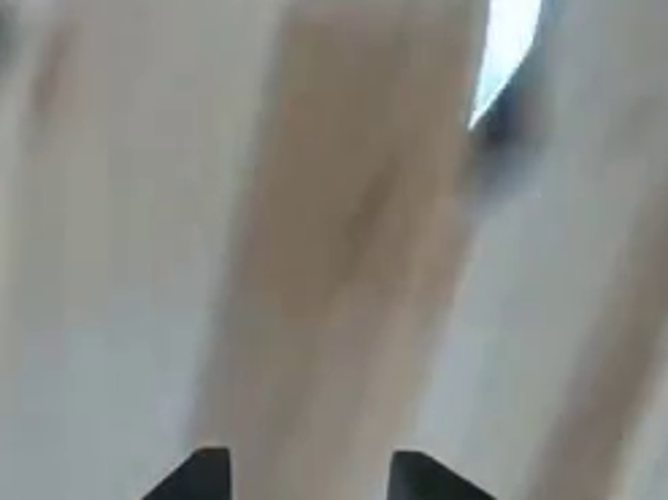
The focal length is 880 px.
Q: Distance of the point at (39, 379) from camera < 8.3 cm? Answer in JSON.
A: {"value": false}
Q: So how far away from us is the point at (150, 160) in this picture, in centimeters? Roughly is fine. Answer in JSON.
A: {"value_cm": 17}
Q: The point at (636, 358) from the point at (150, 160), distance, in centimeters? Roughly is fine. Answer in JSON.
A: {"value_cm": 10}
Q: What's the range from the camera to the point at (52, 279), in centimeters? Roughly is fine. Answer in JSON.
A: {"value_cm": 17}
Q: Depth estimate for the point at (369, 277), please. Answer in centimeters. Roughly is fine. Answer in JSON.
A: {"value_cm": 17}
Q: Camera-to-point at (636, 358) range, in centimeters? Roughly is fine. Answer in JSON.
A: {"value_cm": 18}
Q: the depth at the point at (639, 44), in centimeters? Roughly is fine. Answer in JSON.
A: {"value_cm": 17}
